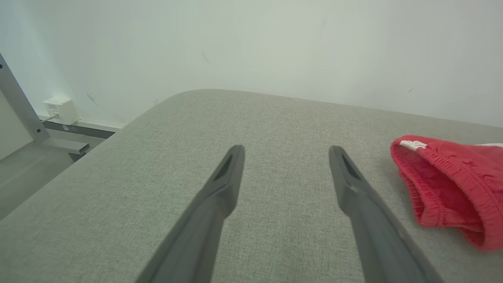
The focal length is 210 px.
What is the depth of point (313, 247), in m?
0.182
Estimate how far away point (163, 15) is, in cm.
54.6
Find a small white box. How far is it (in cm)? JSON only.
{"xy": [61, 109], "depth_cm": 73.8}
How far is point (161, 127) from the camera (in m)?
0.325
